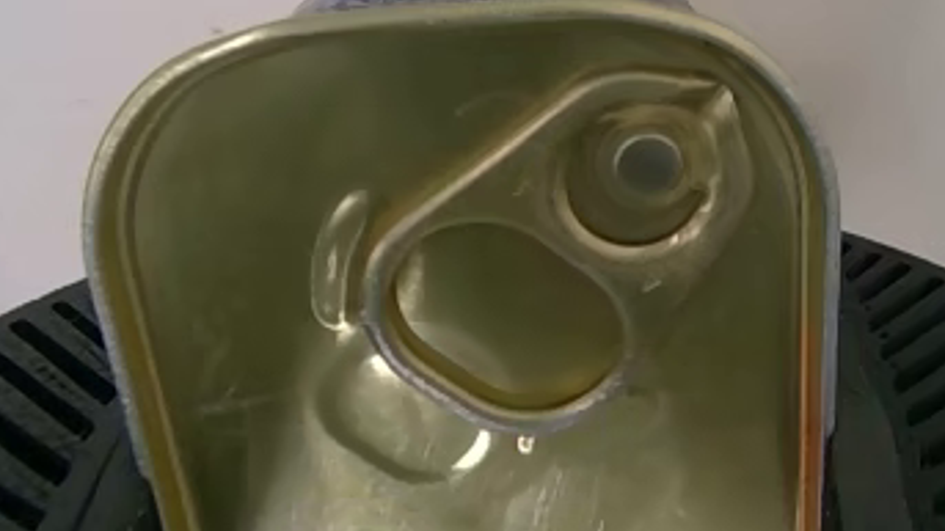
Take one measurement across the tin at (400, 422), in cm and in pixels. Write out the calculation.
Real span: about 5.3 cm
Edge pixels: (128, 422), (822, 422)
Apparent span = 822 - 128 = 694 px
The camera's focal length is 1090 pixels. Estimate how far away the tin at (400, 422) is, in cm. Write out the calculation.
Depth = focal length * real span / apparent span = 1090 * 5.3 / 694 = 8.3 cm
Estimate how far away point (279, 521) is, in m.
0.085
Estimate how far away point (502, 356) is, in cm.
8.3
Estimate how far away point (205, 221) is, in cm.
7.8
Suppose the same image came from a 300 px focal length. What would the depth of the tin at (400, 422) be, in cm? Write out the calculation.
Depth = focal length * real span / apparent span = 300 * 5.3 / 694 = 2.3 cm
